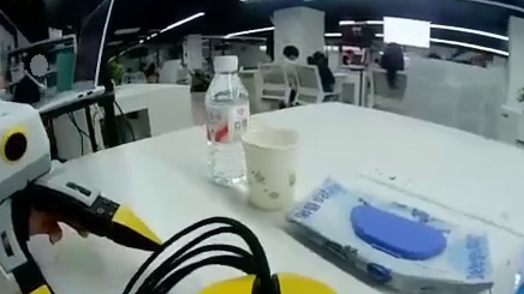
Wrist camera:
closer one (the white paper cup at <269, 148>, the bottle at <227, 100>)	The white paper cup
the white paper cup at <269, 148> estimated length	9.7 centimeters
the bottle at <227, 100> est. width	5.3 centimeters
the white paper cup at <269, 148>_width	5.3 centimeters
approx. length of the bottle at <227, 100>	17.3 centimeters
